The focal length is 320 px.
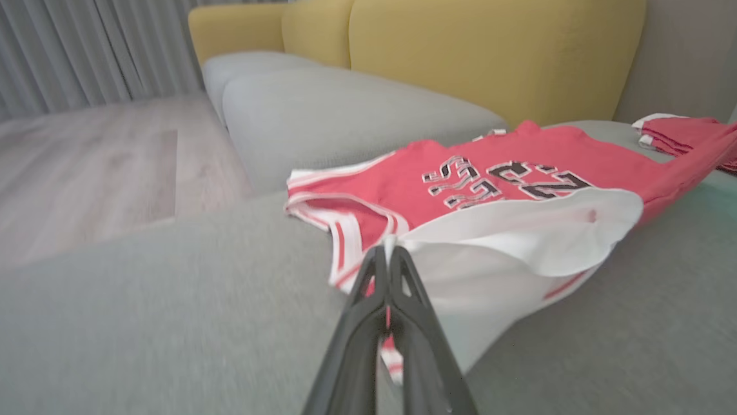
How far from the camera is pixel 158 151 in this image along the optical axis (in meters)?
1.643

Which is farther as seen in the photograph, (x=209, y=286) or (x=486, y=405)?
(x=209, y=286)

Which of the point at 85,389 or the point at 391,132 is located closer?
the point at 85,389

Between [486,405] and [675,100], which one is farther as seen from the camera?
[675,100]

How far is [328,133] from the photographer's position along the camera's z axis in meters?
0.620

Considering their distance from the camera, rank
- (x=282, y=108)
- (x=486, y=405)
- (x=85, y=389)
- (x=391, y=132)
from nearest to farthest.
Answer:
(x=486, y=405)
(x=85, y=389)
(x=391, y=132)
(x=282, y=108)

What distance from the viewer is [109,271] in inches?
10.18

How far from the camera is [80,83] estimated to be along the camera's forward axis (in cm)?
268.4

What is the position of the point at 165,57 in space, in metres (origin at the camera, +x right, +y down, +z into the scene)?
(-1.774, -1.308, 2.881)

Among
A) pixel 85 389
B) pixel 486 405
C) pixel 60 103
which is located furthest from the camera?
pixel 60 103

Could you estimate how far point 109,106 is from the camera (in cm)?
270.2

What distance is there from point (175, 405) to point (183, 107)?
2845 millimetres

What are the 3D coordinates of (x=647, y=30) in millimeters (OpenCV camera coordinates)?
(656, -420, 707)

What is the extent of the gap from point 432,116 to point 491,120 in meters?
0.146

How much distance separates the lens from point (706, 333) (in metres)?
0.167

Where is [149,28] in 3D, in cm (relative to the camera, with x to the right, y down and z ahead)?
(-182.7, -150.1, 275.4)

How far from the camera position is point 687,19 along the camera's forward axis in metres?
0.635

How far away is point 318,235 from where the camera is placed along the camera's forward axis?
27.1 centimetres

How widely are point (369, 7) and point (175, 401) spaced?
1451 mm

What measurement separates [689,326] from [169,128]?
2.400 m

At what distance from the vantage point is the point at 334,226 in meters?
0.265

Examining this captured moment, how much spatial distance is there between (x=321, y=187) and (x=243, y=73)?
1.317 metres

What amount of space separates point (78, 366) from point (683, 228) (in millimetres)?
454
